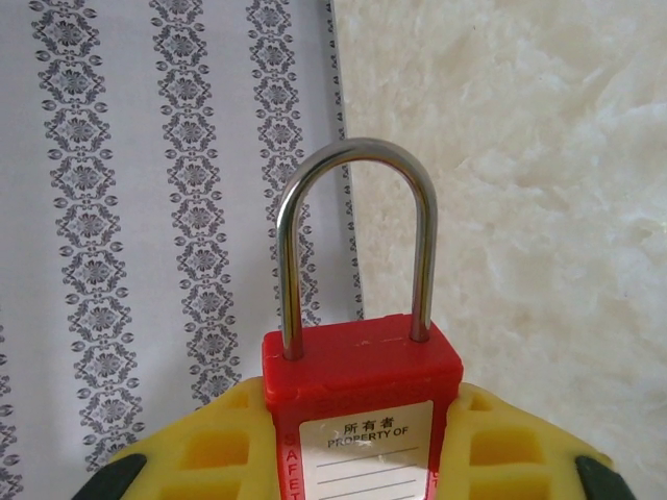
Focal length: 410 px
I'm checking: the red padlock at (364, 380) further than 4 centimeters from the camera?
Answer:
Yes.
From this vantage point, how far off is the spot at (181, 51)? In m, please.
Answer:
0.564 meters.
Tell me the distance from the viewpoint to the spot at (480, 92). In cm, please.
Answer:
35.4 centimeters.
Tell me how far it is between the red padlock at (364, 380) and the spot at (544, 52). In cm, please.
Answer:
31.7 centimeters.
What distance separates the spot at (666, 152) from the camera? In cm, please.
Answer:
23.7 centimeters.
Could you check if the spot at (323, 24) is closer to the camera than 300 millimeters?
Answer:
No.
